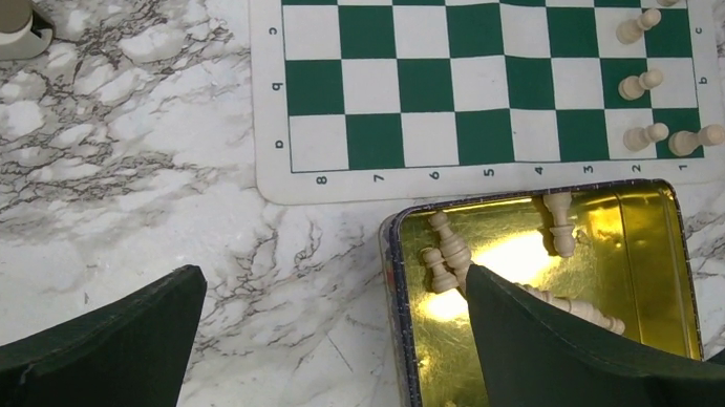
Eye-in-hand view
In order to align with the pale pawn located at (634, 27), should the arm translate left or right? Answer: right
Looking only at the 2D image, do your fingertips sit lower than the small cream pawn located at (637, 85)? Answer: yes
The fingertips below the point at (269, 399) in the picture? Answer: no
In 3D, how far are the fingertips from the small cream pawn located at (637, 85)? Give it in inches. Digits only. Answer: 11.1
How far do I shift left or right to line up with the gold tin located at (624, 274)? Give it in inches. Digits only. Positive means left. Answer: -7.6
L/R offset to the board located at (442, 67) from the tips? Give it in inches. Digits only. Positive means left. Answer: -2.6
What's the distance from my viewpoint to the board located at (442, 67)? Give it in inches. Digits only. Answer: 12.0
